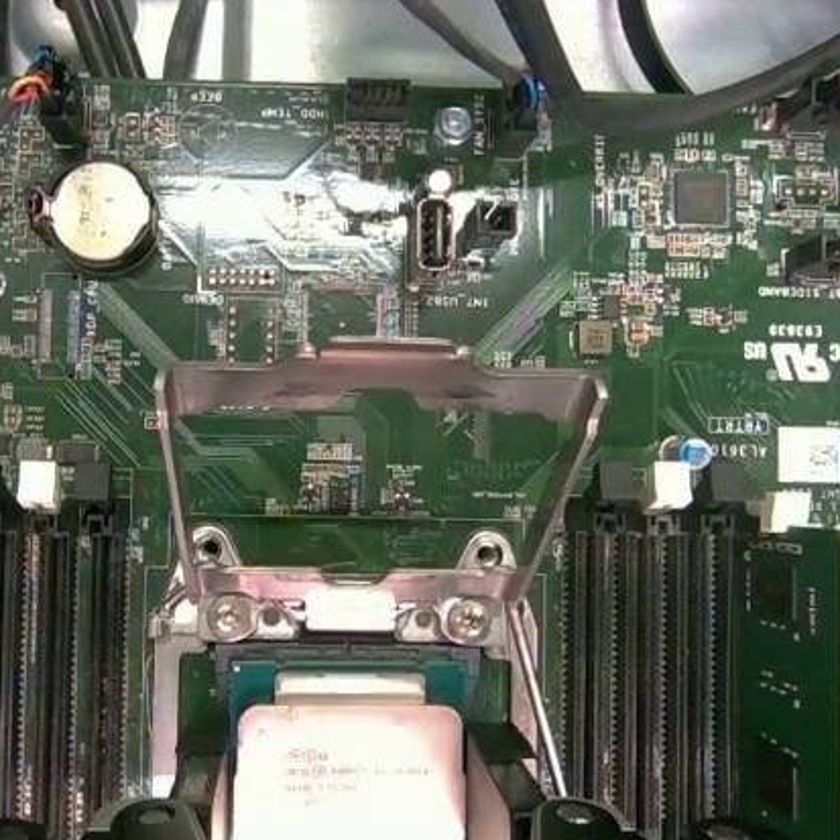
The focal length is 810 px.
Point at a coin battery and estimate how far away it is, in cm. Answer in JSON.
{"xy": [104, 212], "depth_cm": 15.9}
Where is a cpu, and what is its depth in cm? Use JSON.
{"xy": [346, 808], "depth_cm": 14.6}
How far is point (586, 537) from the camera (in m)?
0.161
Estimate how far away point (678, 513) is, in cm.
15.5
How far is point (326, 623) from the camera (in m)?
0.156
